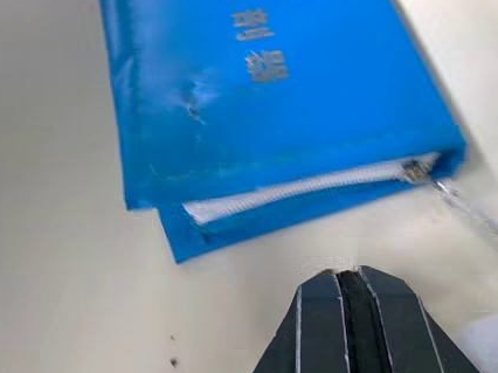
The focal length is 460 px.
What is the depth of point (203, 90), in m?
0.111
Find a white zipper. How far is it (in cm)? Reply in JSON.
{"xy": [409, 168], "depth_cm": 11.5}
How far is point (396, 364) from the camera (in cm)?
6.4
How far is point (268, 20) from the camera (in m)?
0.120
